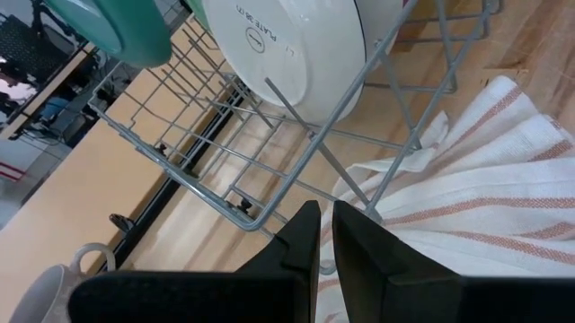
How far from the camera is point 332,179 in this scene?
32.6 centimetres

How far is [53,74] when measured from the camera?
2.48m

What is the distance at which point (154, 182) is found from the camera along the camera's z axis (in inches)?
22.10

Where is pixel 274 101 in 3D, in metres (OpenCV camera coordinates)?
(-0.016, -0.066, 0.307)

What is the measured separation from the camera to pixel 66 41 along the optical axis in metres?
2.63

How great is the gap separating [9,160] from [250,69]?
444.9 centimetres

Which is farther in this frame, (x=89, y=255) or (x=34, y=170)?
(x=34, y=170)

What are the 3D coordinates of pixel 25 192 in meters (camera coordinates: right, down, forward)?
(-3.147, 0.333, 3.424)

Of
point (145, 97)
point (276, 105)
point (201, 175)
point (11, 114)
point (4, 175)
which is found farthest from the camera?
point (4, 175)

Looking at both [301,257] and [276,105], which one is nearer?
[301,257]

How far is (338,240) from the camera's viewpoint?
9.1cm

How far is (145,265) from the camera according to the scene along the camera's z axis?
435 millimetres

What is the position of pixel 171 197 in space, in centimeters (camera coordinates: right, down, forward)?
(-20.4, 5.7, 49.7)

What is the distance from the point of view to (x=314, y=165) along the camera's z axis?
35.4 centimetres

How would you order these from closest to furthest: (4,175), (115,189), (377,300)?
(377,300)
(115,189)
(4,175)

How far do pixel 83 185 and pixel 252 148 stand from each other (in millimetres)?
617

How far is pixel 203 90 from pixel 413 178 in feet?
1.78

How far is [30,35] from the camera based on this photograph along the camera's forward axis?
2429mm

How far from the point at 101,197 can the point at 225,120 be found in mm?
373

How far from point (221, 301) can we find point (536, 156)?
24.0 cm

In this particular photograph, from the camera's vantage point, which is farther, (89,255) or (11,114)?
(11,114)

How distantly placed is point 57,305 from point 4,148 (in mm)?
4230

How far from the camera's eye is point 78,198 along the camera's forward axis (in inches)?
29.47
